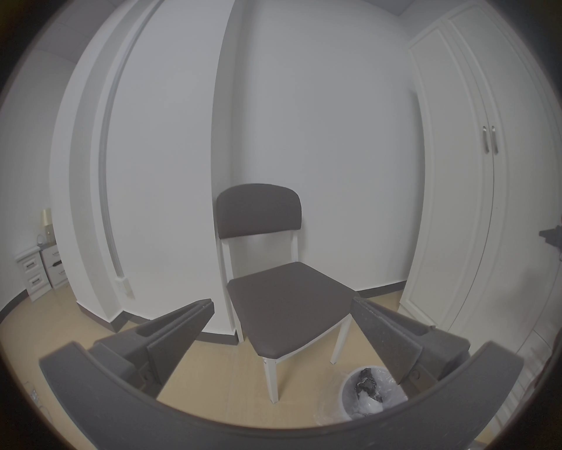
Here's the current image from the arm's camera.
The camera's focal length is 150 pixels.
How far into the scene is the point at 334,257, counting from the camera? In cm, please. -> Roughly 91.0 cm from the viewpoint.
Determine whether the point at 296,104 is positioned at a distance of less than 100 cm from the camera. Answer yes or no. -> yes
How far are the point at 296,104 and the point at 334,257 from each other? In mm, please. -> Roughly 923 mm.
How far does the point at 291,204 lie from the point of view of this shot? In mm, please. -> Looks like 682 mm.
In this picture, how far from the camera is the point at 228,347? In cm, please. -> Close to 64.1 cm.
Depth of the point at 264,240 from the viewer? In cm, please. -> 83.9 cm, roughly.
